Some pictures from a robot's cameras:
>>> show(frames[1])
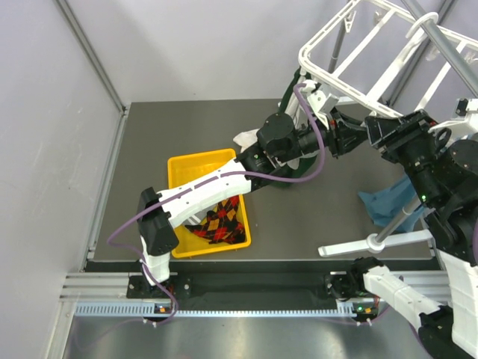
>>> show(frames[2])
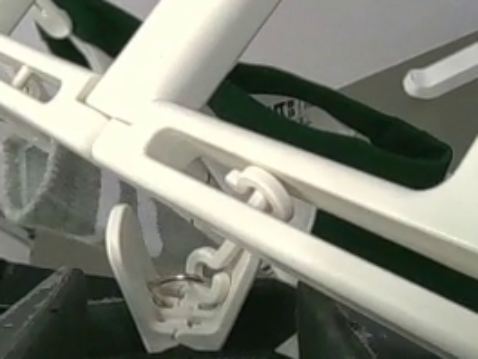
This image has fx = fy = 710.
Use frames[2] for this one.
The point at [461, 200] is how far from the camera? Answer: Approximately 12.6 cm
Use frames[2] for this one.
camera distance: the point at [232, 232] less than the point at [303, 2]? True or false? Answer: True
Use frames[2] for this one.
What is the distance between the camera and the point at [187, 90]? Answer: Approximately 17.1 cm
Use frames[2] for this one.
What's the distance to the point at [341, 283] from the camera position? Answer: Approximately 12.3 cm
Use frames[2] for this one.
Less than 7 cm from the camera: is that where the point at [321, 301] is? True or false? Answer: False
